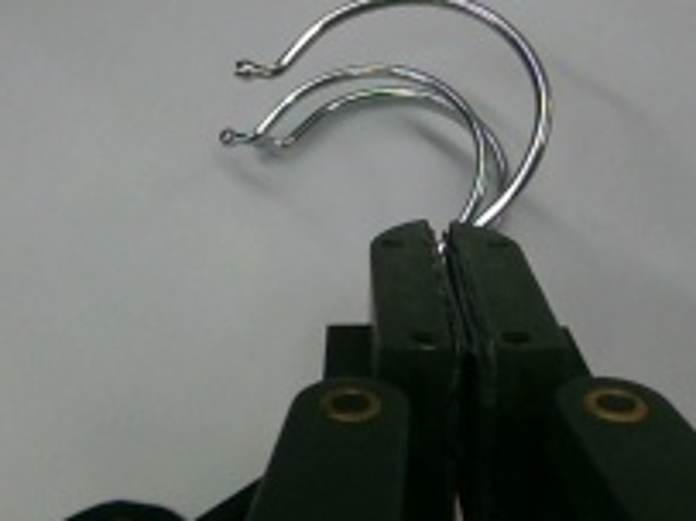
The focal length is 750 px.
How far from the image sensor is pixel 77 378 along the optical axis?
0.14 meters

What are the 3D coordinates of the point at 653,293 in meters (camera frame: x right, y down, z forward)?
(0.054, 0.006, 0.130)

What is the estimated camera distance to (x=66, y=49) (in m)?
0.18

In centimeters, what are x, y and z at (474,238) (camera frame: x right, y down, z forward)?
(1.7, -0.3, 10.0)

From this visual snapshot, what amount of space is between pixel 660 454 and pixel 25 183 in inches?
5.66

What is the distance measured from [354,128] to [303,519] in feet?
0.36

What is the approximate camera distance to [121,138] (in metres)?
0.17

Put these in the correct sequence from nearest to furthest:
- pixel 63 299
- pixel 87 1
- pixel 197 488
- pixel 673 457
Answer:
pixel 673 457 < pixel 197 488 < pixel 63 299 < pixel 87 1

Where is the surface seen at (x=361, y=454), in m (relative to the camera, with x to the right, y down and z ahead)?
(0.001, 0.017, 0.064)

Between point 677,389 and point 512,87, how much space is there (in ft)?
0.23

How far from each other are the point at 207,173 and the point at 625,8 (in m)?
0.10

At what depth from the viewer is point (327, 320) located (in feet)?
0.46

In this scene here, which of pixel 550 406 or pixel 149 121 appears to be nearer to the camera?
pixel 550 406

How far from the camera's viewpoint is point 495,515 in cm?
7.8

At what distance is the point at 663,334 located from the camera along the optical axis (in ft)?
0.42

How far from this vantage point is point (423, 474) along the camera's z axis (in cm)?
7.8

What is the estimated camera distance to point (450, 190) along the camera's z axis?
14.6 cm

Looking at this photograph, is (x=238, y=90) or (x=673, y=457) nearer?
(x=673, y=457)

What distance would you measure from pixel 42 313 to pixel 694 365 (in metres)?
0.12

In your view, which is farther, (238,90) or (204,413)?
(238,90)

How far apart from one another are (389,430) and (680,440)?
26 mm

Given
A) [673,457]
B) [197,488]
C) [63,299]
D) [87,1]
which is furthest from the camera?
[87,1]

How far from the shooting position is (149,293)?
0.15 metres
